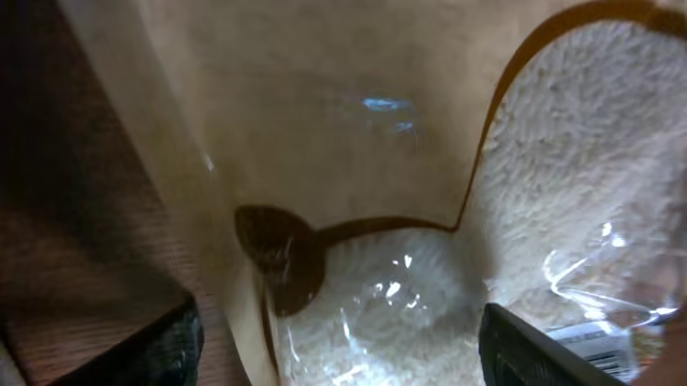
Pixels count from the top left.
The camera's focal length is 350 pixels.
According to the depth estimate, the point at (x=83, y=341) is 90 millimetres from the camera.
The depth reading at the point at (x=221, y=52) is 61 millimetres.
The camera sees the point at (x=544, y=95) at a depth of 75 millimetres.
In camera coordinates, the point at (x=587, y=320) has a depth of 104 millimetres.
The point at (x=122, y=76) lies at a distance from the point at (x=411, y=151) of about 58 millimetres.
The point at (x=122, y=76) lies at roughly 66 millimetres from the camera.
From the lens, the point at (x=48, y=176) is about 73 millimetres away.
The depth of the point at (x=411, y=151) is 72 millimetres.
